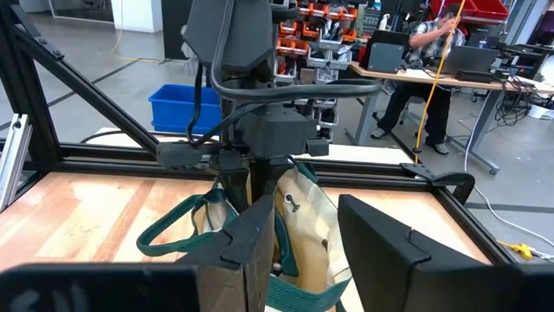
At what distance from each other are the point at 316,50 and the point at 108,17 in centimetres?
470.7

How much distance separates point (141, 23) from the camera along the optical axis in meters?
4.606

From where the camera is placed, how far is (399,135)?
2800 mm

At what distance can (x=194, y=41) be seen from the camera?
0.199 metres

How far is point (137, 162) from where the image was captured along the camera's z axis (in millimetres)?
516

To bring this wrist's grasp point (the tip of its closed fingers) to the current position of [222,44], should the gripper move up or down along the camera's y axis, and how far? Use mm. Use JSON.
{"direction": "up", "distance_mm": 99}

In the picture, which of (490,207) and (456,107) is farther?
(456,107)

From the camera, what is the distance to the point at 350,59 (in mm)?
1976

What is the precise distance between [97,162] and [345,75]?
6.427ft

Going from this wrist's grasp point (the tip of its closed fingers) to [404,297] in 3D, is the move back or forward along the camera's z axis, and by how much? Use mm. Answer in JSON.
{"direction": "back", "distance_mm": 49}

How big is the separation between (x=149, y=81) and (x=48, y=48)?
3299 mm

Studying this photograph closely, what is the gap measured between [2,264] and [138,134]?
0.764ft

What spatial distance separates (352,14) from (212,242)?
83.75 inches

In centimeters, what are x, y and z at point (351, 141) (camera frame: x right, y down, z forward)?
(66.7, -14.8, 256.2)

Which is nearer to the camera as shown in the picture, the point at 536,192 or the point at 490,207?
the point at 490,207

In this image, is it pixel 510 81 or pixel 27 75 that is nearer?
pixel 27 75

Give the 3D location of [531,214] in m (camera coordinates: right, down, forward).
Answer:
(1.837, 0.409, 2.001)

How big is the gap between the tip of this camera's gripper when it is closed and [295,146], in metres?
0.139

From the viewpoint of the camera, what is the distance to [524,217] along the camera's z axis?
1961 mm

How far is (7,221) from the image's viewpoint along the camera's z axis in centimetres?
38.5

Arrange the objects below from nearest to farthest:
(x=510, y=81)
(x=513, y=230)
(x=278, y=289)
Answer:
(x=278, y=289)
(x=513, y=230)
(x=510, y=81)

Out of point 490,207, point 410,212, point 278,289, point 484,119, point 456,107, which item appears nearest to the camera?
point 278,289

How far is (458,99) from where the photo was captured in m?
4.370

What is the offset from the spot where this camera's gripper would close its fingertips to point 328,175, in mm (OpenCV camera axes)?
(89, 16, 444)

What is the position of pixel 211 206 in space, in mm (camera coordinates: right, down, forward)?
(-65, 48, 274)

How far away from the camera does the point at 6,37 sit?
1.241ft

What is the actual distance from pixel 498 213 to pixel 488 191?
0.963 ft
